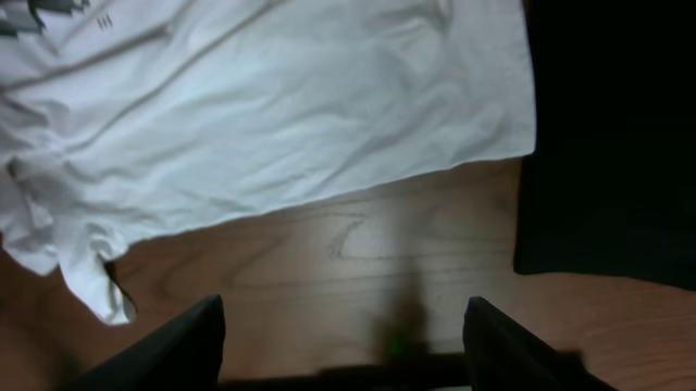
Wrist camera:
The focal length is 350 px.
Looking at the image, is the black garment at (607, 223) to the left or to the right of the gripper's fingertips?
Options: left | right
right
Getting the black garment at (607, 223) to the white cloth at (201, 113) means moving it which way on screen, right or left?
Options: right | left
left
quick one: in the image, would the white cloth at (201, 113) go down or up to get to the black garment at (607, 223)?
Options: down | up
down
